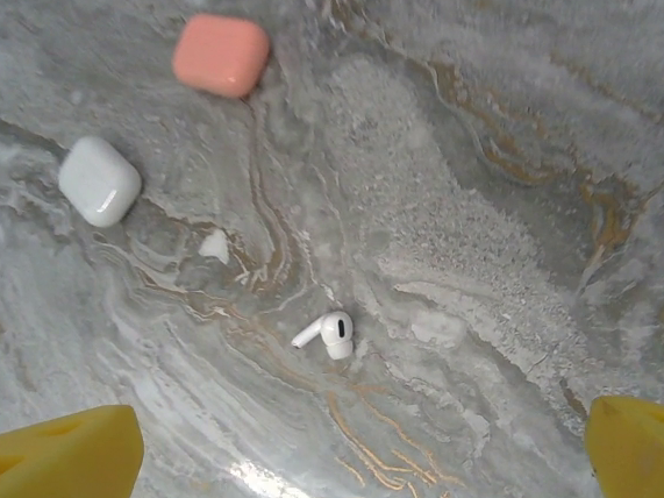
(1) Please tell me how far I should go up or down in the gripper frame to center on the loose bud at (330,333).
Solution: down 2.1 in
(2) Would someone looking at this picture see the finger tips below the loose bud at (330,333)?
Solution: yes
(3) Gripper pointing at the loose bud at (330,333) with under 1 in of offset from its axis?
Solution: no
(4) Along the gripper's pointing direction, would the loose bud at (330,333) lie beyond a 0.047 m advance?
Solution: yes
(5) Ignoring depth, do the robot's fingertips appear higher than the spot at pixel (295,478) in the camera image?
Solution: yes
